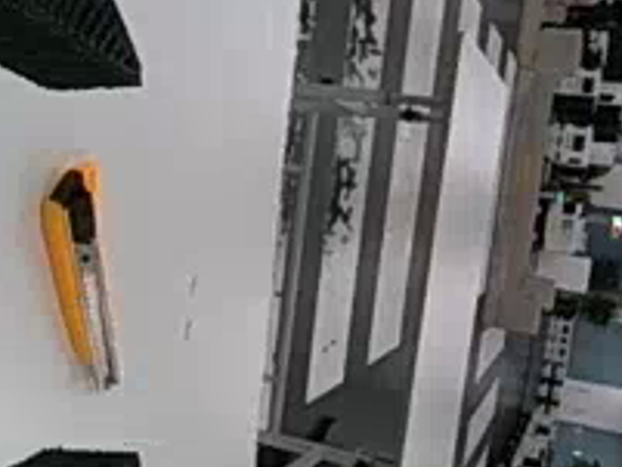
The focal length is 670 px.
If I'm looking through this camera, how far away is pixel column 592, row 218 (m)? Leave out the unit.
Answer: 10.23
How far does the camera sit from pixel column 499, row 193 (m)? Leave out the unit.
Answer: 6.31
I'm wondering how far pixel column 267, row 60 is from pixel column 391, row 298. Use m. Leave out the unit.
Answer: 3.10
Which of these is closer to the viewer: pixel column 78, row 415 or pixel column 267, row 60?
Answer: pixel column 78, row 415
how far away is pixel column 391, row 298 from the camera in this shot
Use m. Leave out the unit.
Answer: 3.63
